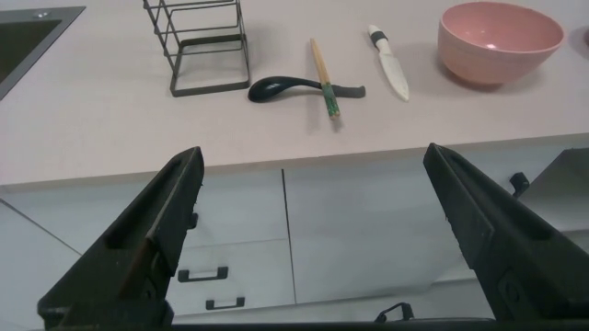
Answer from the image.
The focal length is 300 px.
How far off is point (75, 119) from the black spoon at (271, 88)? 272 millimeters
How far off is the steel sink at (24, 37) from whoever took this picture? 599 millimeters
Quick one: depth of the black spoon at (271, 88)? 415 millimeters
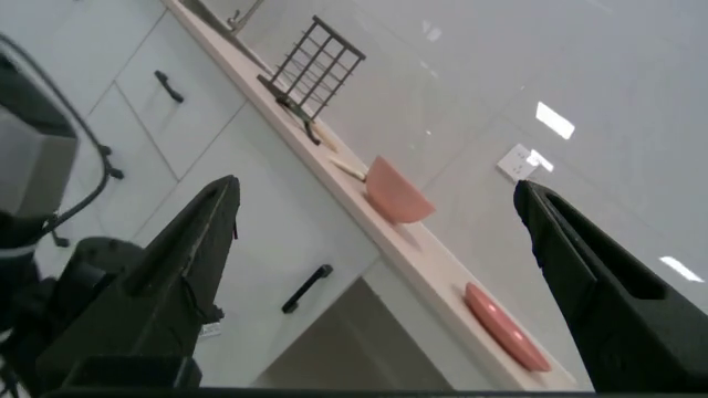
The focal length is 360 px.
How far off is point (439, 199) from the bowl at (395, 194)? 545 millimeters
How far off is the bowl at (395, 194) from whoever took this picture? 589 millimeters
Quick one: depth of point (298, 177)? 593 millimeters
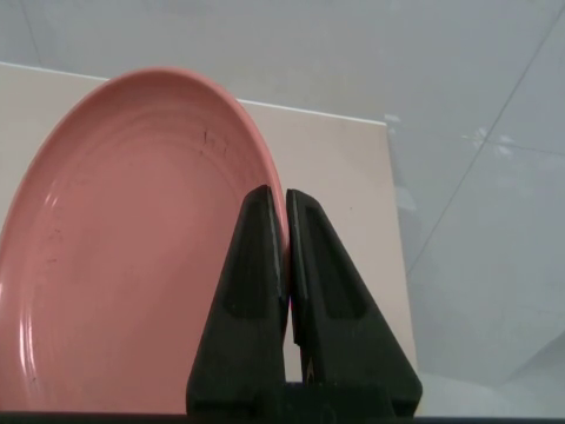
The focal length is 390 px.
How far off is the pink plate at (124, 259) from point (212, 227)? 57 millimeters
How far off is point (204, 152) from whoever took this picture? 163 millimeters
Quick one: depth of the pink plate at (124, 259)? 181 millimeters
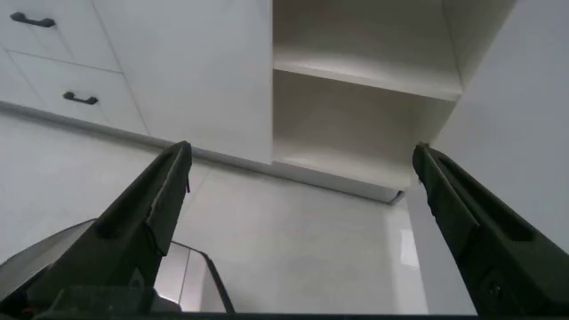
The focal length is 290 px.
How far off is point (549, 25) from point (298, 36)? 455 millimeters
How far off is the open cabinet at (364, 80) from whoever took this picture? 591 millimeters
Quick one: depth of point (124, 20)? 611 millimeters
